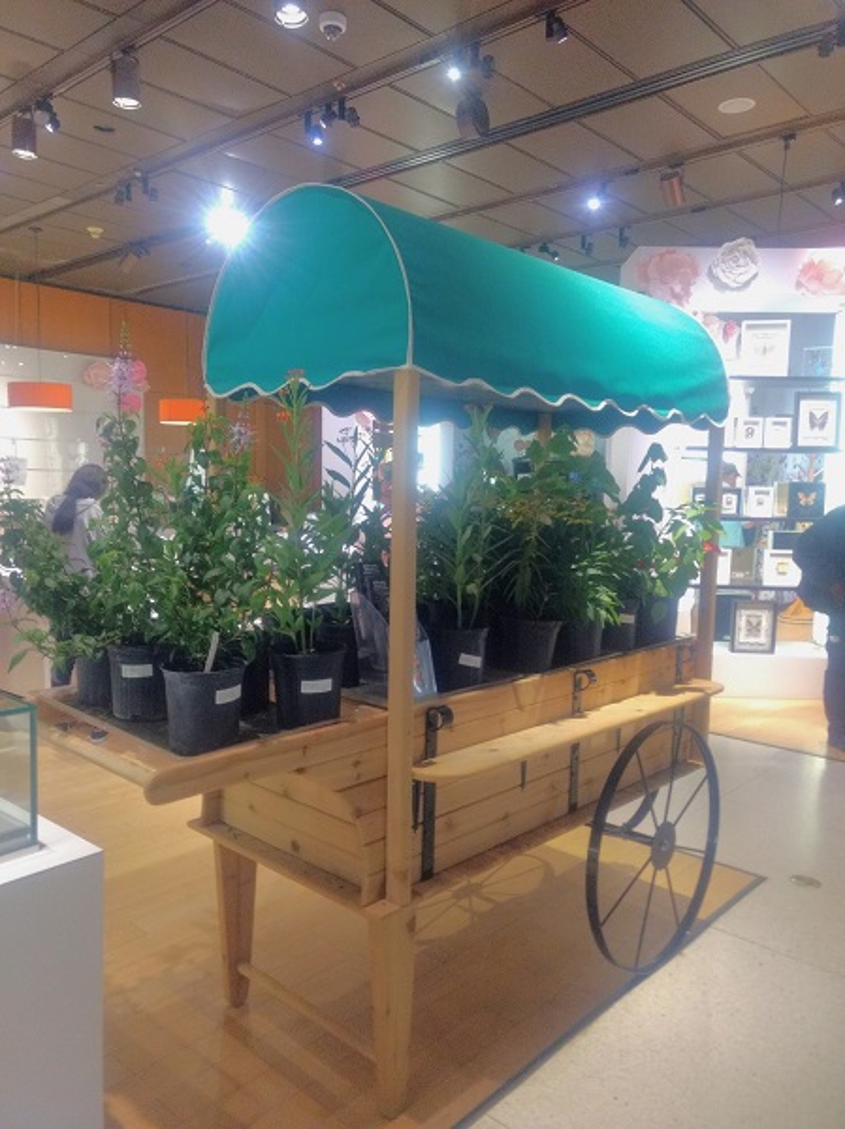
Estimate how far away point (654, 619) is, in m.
3.133
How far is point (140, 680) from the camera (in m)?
1.972
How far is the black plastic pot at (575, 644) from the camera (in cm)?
276.2
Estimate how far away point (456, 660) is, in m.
2.402
